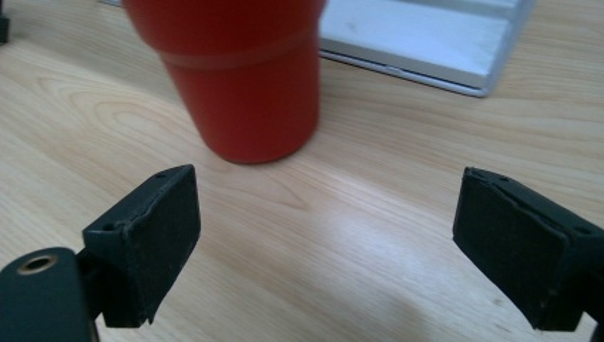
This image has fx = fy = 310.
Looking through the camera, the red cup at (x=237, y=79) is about 13 cm away.
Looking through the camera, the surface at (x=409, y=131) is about 18 cm away.
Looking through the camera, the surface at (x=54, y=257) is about 6 cm away.
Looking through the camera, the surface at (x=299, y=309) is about 12 cm away.
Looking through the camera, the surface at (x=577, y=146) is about 16 cm away.
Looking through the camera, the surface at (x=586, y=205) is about 14 cm away.
